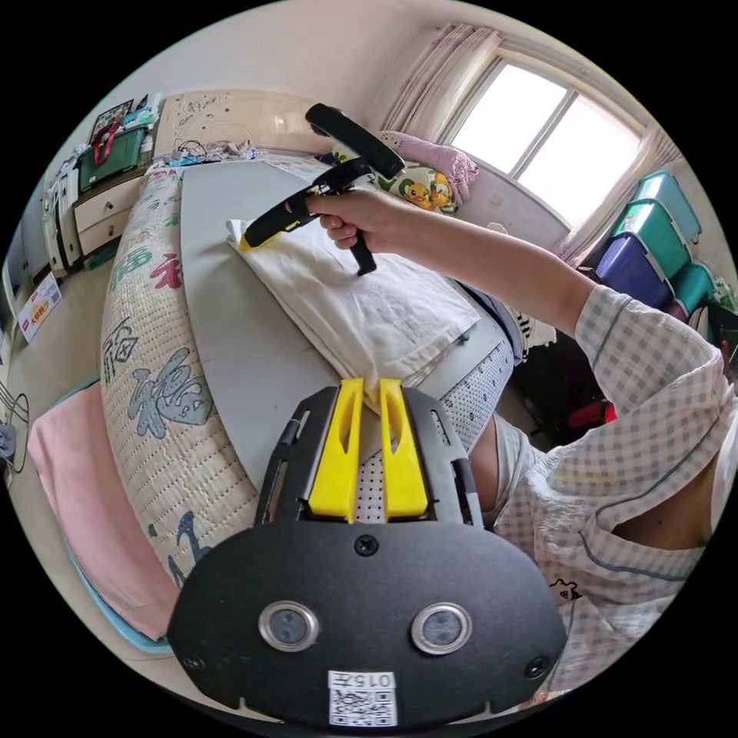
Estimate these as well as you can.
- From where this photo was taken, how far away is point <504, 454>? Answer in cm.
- 43.5 centimetres
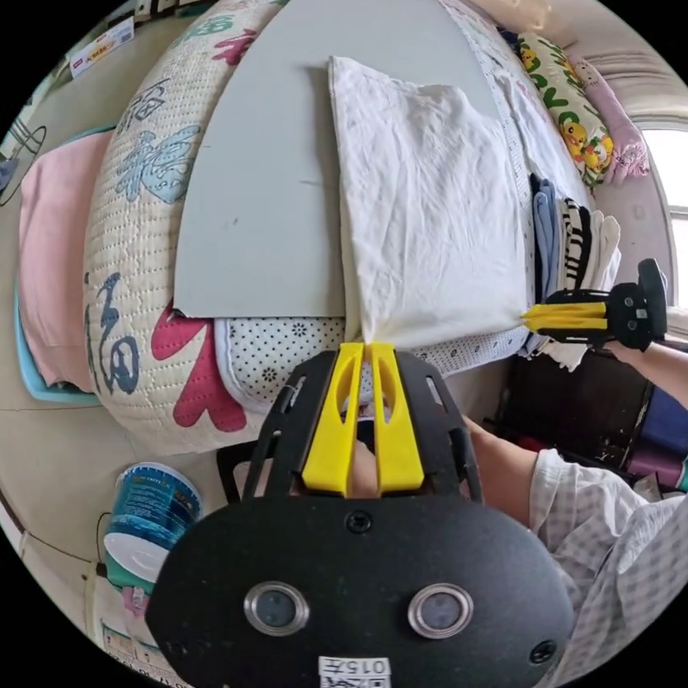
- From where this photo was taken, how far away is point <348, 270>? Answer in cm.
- 20.0 centimetres
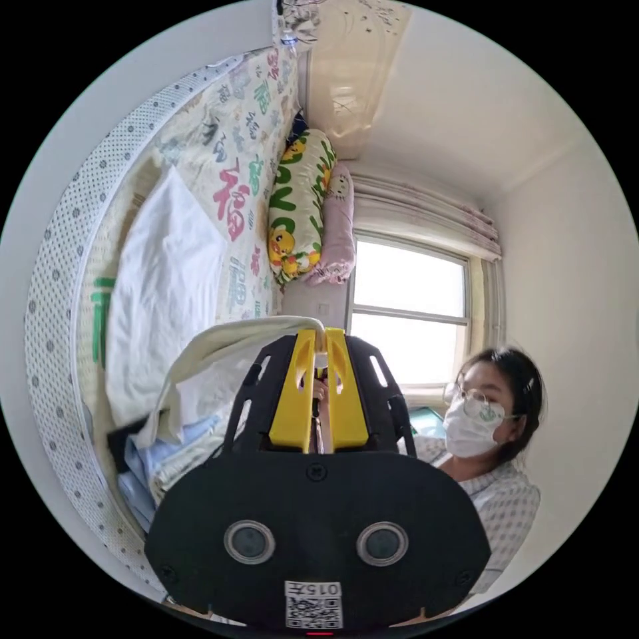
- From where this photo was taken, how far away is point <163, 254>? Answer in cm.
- 22.5 centimetres
